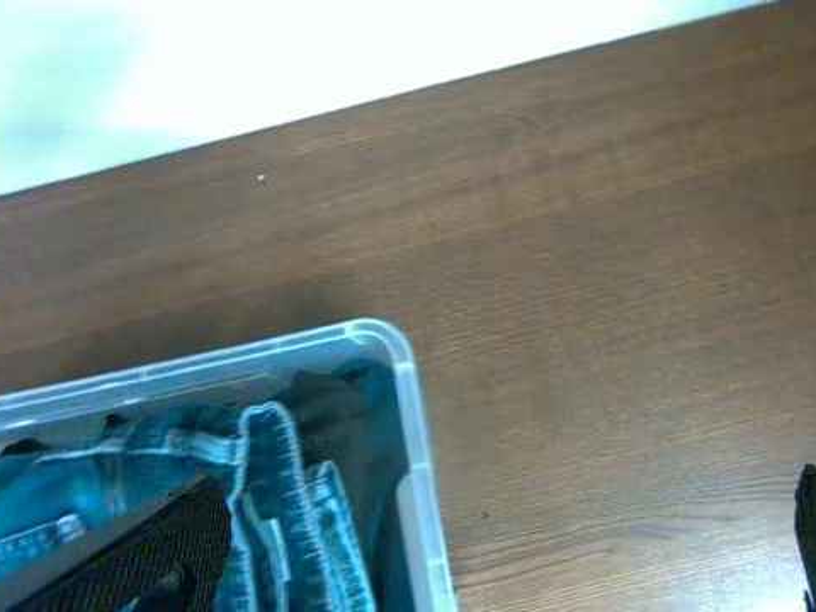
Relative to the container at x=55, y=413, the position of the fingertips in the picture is lower.
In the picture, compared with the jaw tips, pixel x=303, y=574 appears lower.
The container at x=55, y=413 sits 36.5 centimetres from the gripper's fingertips.
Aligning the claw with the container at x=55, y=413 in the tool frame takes 27.1 centimetres to the left and 13.2 centimetres down.
